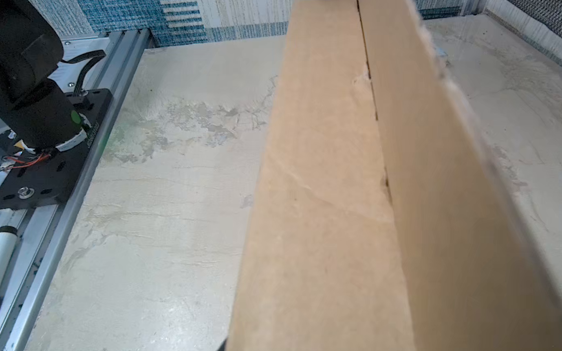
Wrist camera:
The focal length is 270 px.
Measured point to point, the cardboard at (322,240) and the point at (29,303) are 300 mm apart.
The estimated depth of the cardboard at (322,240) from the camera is 84 mm.
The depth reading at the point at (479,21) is 530 mm.
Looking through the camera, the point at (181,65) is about 508 mm away.
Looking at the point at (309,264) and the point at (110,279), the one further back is the point at (110,279).
